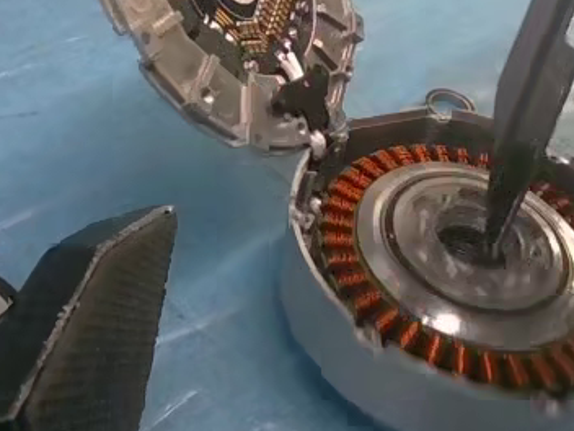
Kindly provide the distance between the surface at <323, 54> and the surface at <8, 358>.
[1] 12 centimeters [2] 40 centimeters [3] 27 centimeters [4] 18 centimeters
1

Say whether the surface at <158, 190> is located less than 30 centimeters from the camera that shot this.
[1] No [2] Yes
2

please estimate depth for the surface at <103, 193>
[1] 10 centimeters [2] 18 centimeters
2

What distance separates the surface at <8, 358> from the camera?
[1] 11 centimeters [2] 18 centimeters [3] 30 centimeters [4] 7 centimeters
4

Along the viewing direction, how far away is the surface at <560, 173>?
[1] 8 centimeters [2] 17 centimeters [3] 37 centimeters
2

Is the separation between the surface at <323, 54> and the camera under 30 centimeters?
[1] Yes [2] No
1

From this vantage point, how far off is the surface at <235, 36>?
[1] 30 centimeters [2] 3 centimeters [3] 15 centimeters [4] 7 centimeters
3

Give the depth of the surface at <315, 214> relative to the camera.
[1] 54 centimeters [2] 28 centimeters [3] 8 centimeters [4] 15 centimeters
4

